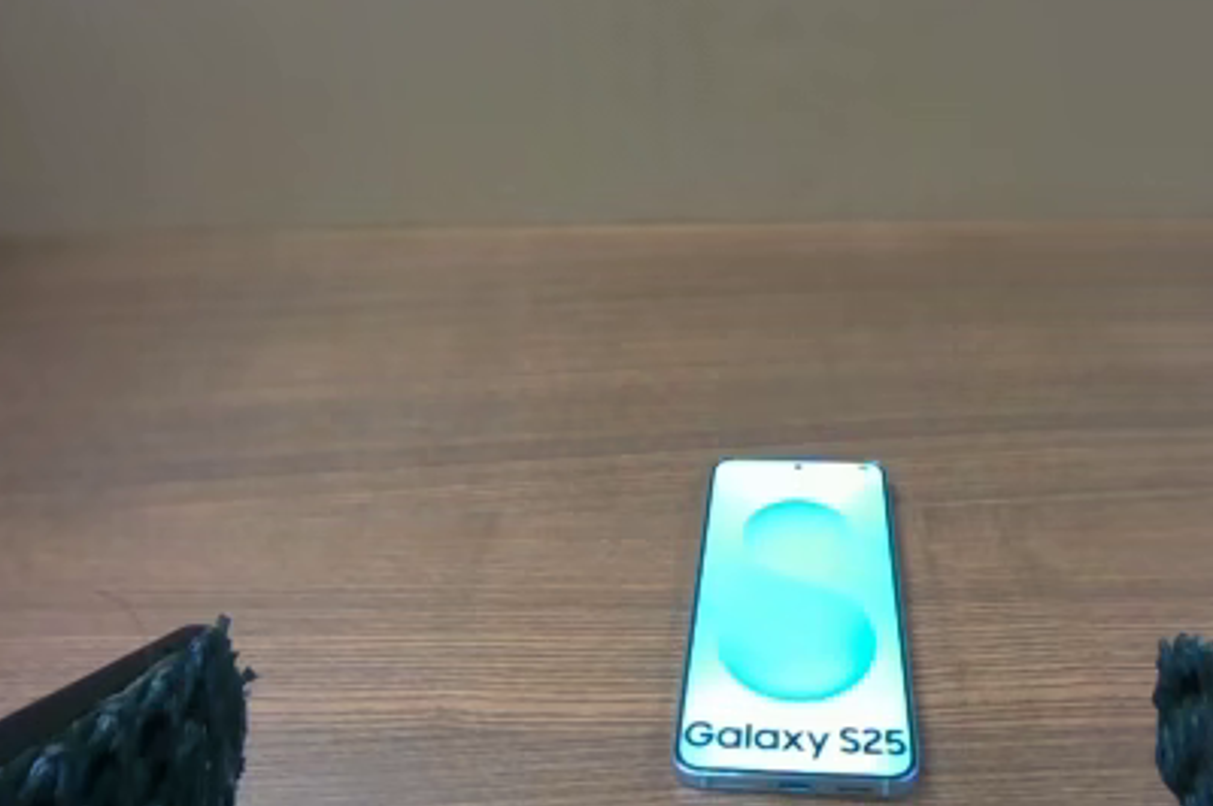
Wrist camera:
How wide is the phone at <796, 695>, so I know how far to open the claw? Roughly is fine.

Around 7 cm.

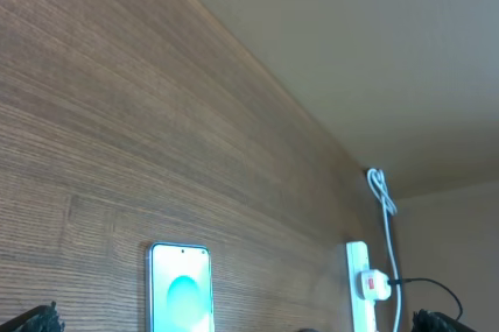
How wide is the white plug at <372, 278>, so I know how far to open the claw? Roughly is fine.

Around 5 cm.

